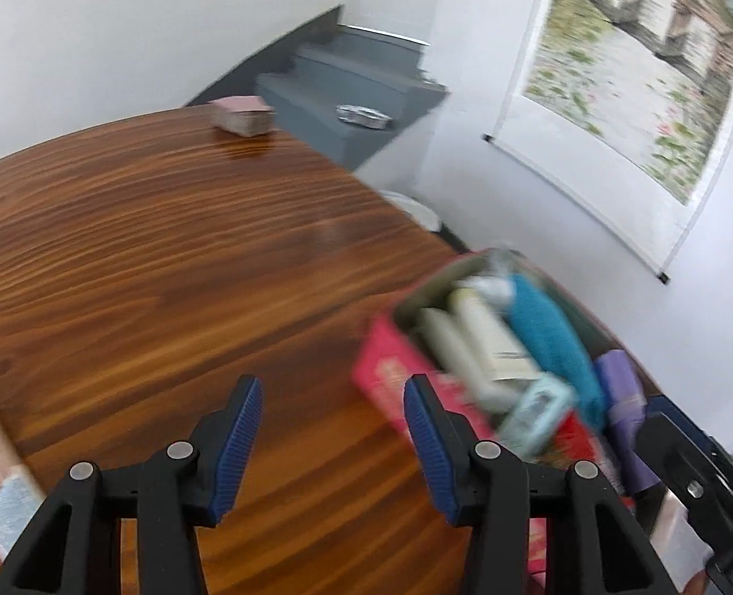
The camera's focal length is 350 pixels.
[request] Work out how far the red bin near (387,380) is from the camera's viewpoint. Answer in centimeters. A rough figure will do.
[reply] 20 cm.
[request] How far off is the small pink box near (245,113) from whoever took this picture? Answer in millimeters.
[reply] 458 mm.
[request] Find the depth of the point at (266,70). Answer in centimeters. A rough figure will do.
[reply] 155 cm.
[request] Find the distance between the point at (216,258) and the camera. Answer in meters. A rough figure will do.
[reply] 0.28 m.
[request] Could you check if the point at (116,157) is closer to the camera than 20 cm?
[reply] No.
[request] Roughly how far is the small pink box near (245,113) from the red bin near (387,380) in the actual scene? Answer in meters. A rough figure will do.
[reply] 0.46 m.
